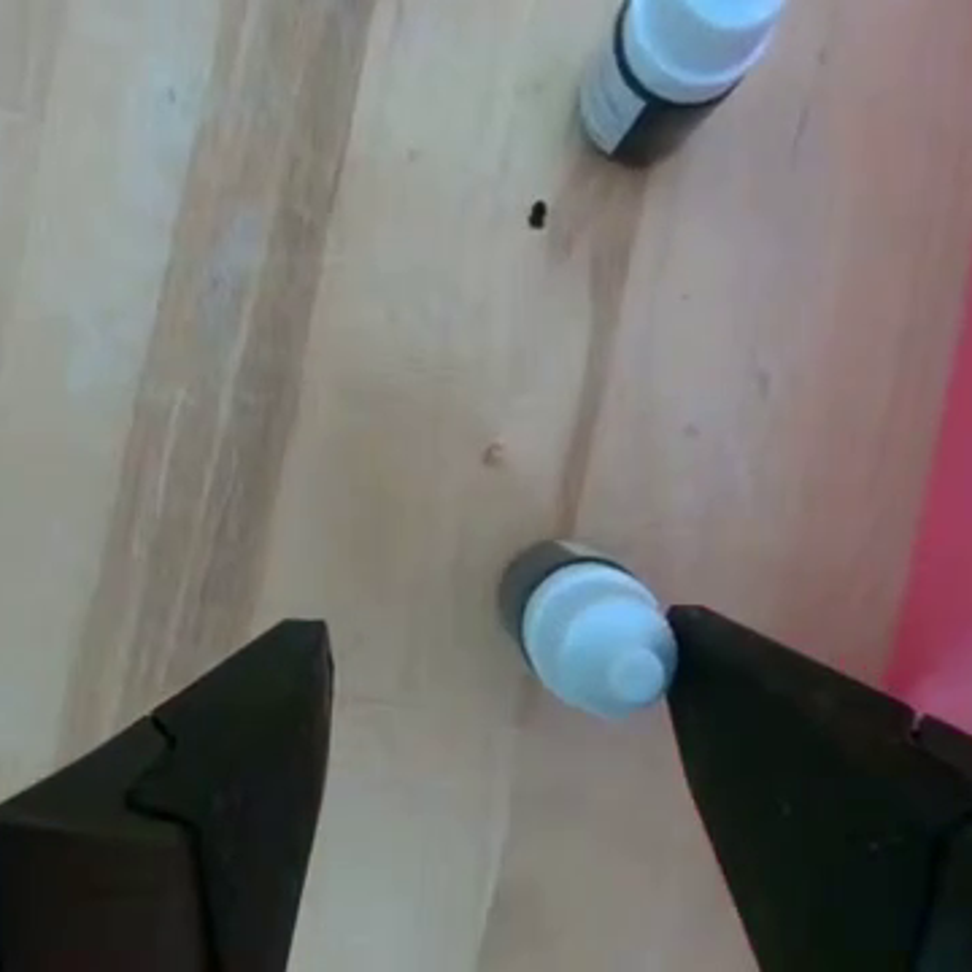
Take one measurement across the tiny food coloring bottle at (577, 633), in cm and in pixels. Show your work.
Actual size ≈ 1.8 cm
Endpoints: (527, 662), (649, 592)
Apparent size = √((649 - 527)² + (662 - 592)²) = 141 px
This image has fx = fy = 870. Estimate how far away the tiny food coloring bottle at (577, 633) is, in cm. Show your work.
Depth = focal length × actual size / apparent size = 870 × 1.8 / 141 = 11.1 cm
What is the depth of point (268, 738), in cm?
7.4
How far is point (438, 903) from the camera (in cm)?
14.0
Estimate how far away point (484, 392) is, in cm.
13.6
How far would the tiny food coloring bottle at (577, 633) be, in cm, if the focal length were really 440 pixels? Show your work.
Depth = focal length × actual size / apparent size = 440 × 1.8 / 141 = 5.6 cm
